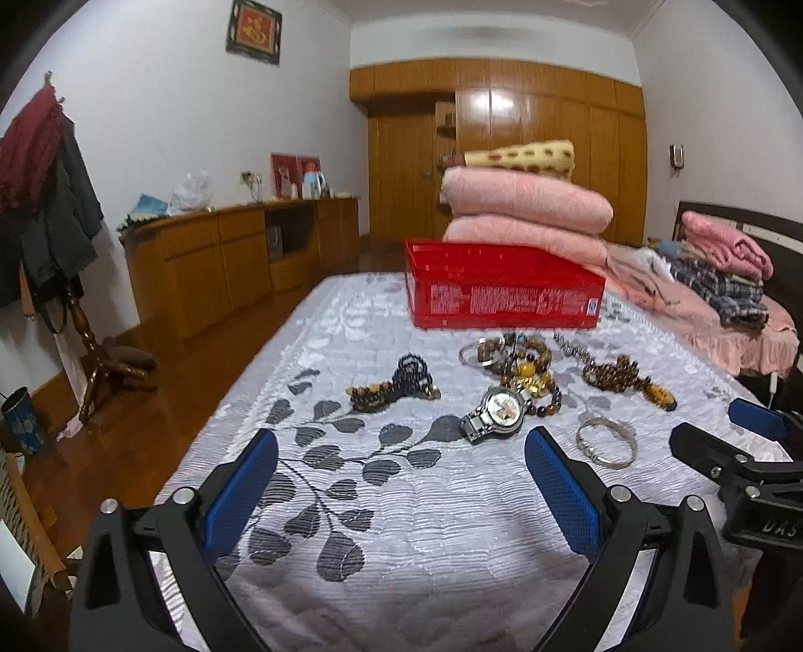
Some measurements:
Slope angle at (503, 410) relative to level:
34°
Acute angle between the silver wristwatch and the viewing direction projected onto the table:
71°
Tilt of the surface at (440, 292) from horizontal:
89°
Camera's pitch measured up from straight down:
67°
